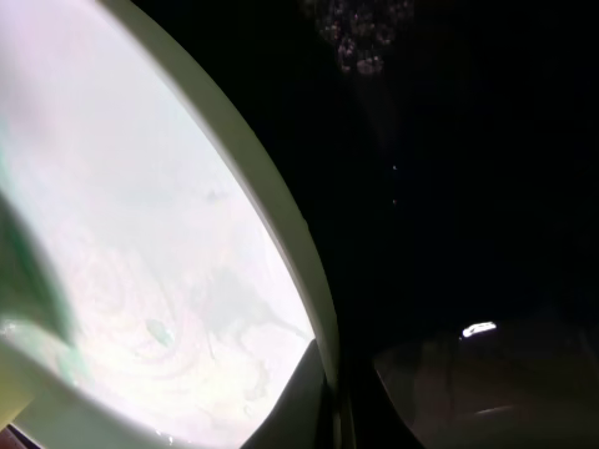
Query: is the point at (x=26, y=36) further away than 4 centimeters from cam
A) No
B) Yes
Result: B
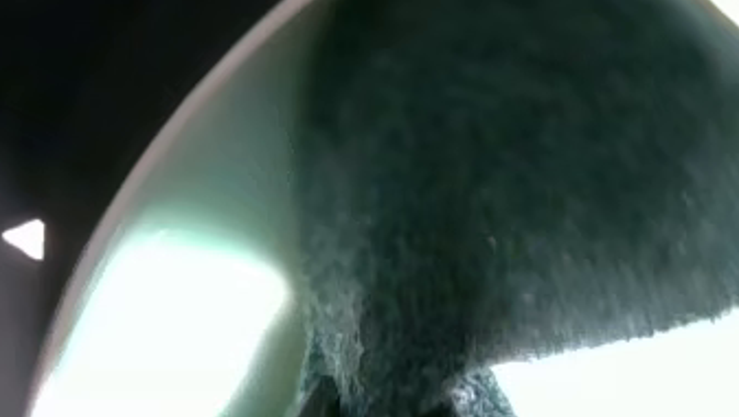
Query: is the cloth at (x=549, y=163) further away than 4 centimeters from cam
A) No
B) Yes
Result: B
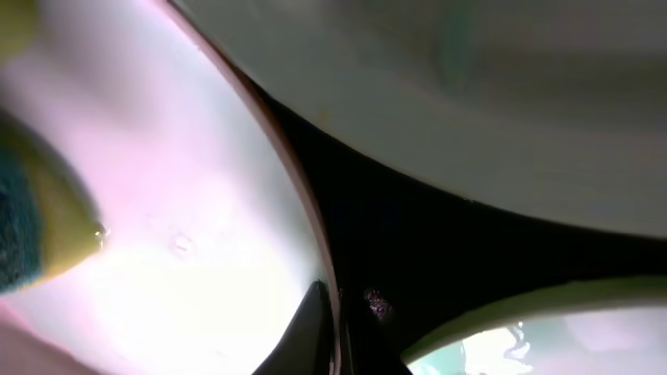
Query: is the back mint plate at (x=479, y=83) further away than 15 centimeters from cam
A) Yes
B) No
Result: B
